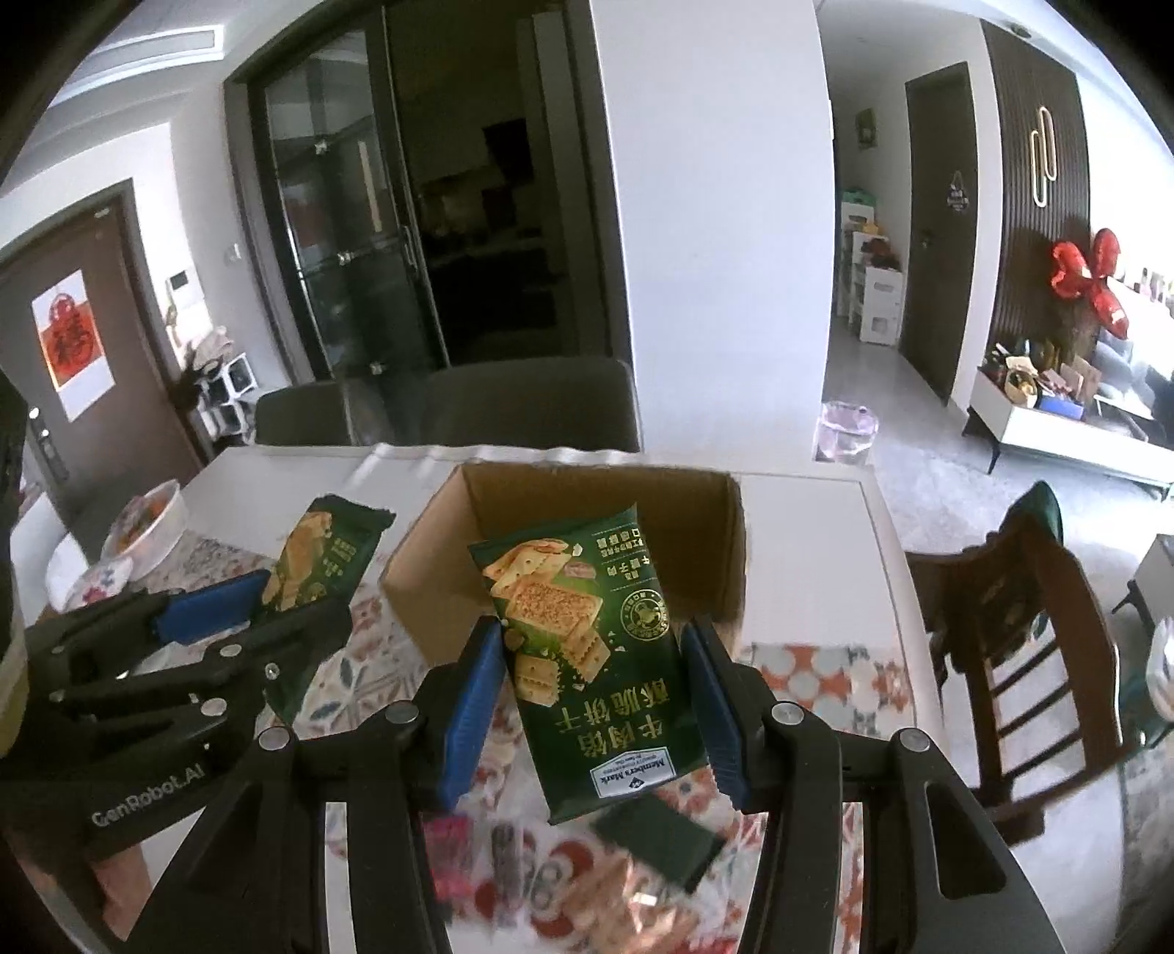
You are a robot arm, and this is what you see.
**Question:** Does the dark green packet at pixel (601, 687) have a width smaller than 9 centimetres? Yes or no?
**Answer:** Yes

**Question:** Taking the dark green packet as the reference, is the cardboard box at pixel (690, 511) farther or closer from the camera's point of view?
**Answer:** Farther

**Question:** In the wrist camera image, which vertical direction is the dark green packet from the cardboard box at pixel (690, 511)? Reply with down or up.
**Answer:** Down

